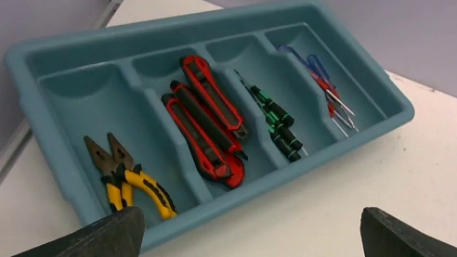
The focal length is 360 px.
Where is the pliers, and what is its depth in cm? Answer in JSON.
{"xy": [121, 174], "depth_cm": 43.5}
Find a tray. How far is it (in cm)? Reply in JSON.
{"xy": [92, 83], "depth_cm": 48.9}
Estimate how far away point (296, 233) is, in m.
0.508
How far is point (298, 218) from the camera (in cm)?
52.2
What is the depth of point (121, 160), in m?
0.448
